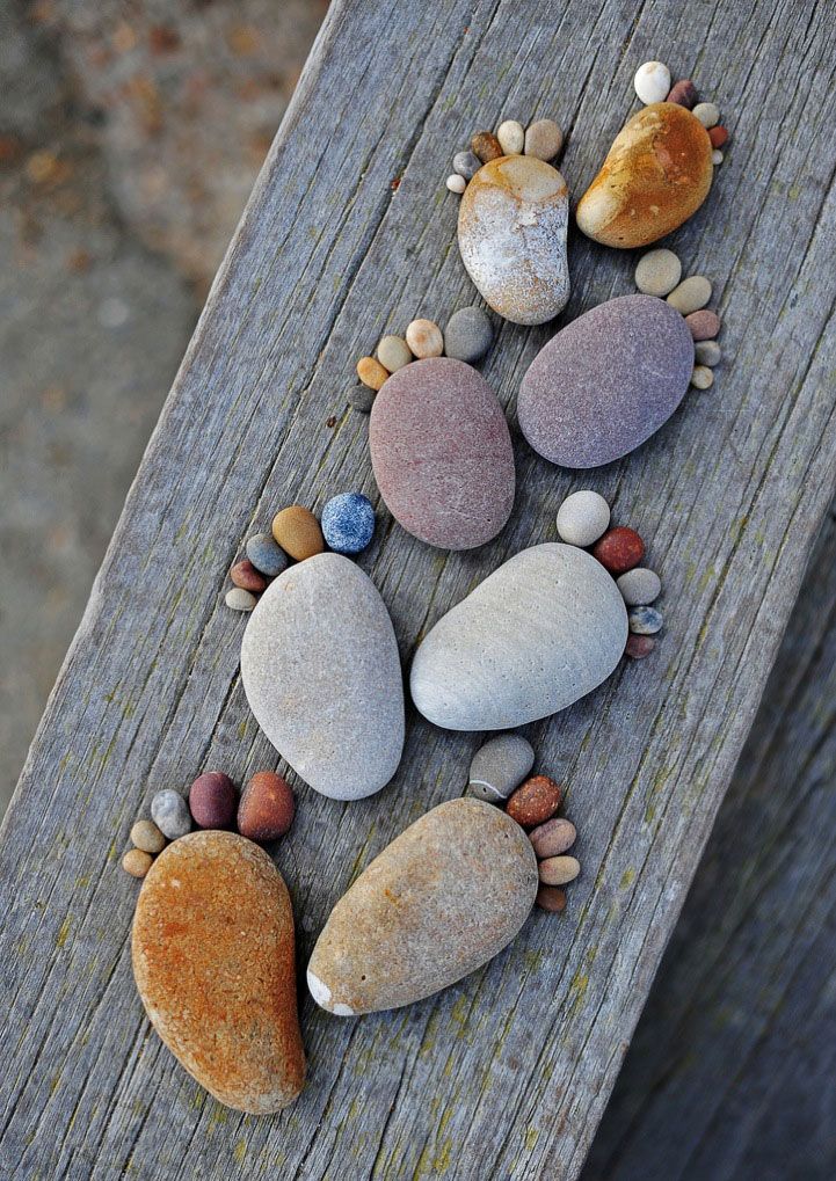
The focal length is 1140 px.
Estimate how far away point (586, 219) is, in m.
0.34
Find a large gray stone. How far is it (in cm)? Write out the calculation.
Position in the image: (326, 677)
Edges: (305, 561), (351, 797)
Size in pixels = √((351 − 305)² + (797 − 561)²) = 240 px
True size ≈ 7.0 cm
Depth = focal length × true size ÷ size in pixels = 1140 × 7.0 ÷ 240 = 33.2 cm
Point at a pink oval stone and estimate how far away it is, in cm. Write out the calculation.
Position in the image: (442, 453)
Edges: (421, 362), (465, 548)
Size in pixels = √((465 − 421)² + (548 − 362)²) = 191 px
True size ≈ 5.6 cm
Depth = focal length × true size ÷ size in pixels = 1140 × 5.6 ÷ 191 = 33.4 cm
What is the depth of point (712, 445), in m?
0.35
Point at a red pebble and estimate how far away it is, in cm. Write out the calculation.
Position in the image: (266, 807)
Edges: (259, 841), (274, 771)
Size in pixels = √((274 − 259)² + (841 − 771)²) = 72 px
True size ≈ 2.1 cm
Depth = focal length × true size ÷ size in pixels = 1140 × 2.1 ÷ 72 = 33.2 cm
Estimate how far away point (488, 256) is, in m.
0.33
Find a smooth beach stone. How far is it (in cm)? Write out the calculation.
Position in the image: (220, 969)
Edges: (193, 833), (254, 1113)
Size in pixels = √((254 − 193)² + (1113 − 833)²) = 287 px
True size ≈ 8.1 cm
Depth = focal length × true size ÷ size in pixels = 1140 × 8.1 ÷ 287 = 32.2 cm
